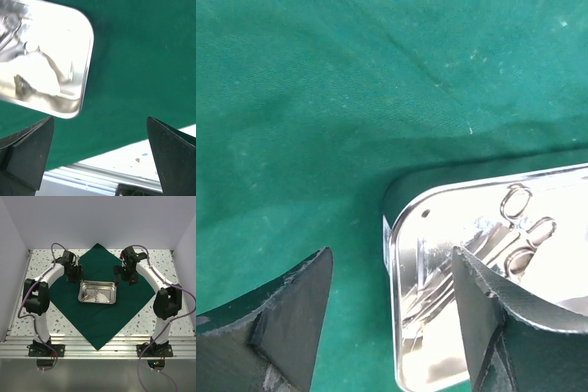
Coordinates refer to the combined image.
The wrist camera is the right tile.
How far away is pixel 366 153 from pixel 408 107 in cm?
3.6

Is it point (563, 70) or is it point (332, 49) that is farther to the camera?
point (563, 70)

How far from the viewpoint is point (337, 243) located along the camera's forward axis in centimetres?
20.3

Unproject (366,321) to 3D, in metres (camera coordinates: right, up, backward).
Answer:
(-0.018, -0.092, -0.235)

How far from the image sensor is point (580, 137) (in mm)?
226

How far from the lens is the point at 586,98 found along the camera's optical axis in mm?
214

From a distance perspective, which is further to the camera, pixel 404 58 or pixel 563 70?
pixel 563 70

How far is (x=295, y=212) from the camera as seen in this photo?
0.19m

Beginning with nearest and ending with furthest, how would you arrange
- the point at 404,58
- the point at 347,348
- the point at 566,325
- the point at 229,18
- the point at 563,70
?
the point at 566,325 → the point at 229,18 → the point at 404,58 → the point at 563,70 → the point at 347,348

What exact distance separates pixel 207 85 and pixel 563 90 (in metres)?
0.21

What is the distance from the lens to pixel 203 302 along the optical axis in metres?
0.19

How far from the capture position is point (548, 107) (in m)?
0.21

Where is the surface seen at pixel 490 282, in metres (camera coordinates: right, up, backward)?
(0.030, -0.027, -0.097)

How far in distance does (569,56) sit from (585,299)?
20.6cm

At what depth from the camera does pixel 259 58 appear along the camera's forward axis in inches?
6.00

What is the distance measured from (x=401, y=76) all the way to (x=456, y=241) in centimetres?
12.1

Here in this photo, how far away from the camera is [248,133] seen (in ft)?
0.54
